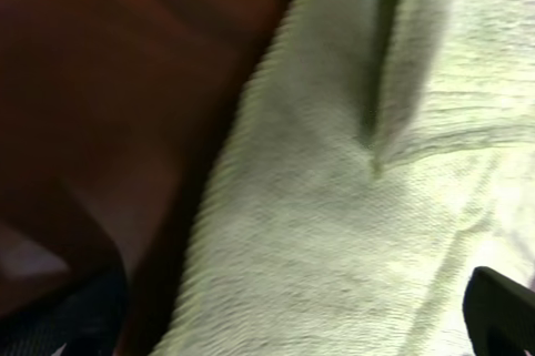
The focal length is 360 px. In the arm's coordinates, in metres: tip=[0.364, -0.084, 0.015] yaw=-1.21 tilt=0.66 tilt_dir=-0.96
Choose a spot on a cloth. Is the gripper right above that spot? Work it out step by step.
Cloth: pixel (336, 251)
Where the gripper would land: (237, 240)
Error right in the image ≈ 0.044 m
Error up in the image ≈ -0.020 m
Image right, in the arm's axes = (cos(yaw), sin(yaw)) = (cos(-1.21), sin(-1.21)) = (0.353, -0.936)
Image up, in the arm's axes = (-sin(yaw), cos(yaw)) = (0.936, 0.353)
Move = error right × image right + error up × image up = 0.044 × (0.353, -0.936) + (-0.020) × (0.936, 0.353) = (-0.003, -0.048) m
Goal = tip + move = (0.364, -0.084) + (-0.003, -0.048) = (0.361, -0.132) m
Distance to move = √((-0.003)² + (-0.048)²) = 0.048 m
Lined up (within 0.02 m)? 0.048 ≥ 0.02, so no
